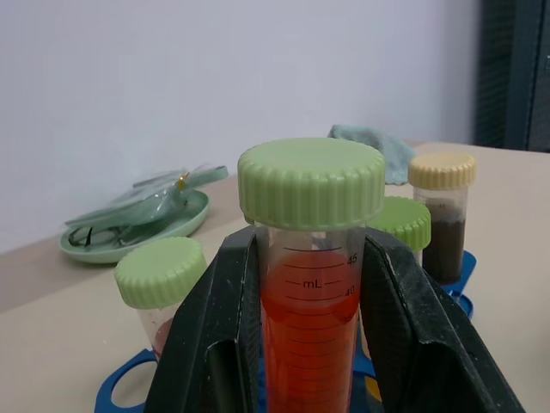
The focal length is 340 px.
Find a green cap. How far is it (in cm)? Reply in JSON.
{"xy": [301, 184], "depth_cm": 6.5}
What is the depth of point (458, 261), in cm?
19.9
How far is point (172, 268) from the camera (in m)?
0.13
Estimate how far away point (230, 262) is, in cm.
7.6
